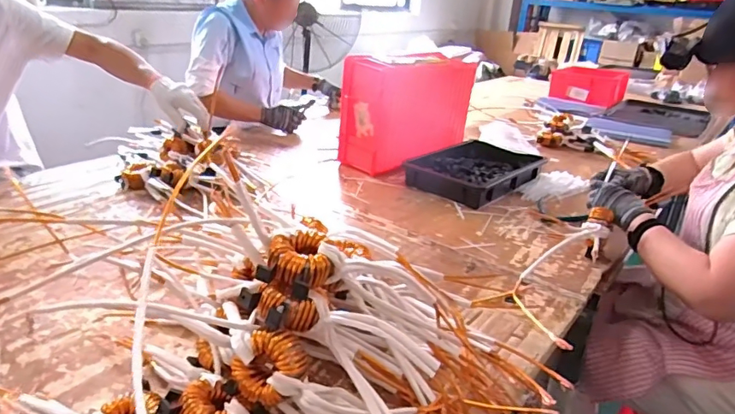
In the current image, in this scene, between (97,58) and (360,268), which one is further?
(97,58)

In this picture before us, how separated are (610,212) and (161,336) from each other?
81.9 cm

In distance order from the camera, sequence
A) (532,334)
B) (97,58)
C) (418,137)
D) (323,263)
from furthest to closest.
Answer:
(418,137), (97,58), (532,334), (323,263)

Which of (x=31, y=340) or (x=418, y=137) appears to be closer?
(x=31, y=340)

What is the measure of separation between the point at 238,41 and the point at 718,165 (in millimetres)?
1293

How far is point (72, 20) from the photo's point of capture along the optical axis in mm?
2411

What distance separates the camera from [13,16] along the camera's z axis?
1133mm

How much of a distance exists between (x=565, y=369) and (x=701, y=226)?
1.200 ft

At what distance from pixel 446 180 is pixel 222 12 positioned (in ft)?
2.868

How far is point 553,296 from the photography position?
823mm

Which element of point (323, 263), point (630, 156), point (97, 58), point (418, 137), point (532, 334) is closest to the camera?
point (323, 263)

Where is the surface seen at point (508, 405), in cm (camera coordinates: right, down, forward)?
(16.3, 22.9, 57.4)

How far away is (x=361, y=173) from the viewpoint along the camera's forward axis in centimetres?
134.2

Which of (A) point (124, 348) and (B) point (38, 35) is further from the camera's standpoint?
(B) point (38, 35)

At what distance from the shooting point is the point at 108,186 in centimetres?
114.6

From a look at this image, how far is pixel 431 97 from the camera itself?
1.357 m

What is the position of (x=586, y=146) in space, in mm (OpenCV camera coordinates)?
(712, -196, 1621)

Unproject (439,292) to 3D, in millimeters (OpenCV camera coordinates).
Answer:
(92, 109, 638)

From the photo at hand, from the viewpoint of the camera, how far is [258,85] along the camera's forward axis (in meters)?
1.642

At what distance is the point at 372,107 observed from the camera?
49.48 inches

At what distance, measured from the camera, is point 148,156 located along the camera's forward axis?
1.204 metres

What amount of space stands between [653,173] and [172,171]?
1.083 m

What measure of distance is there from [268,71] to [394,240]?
952 millimetres
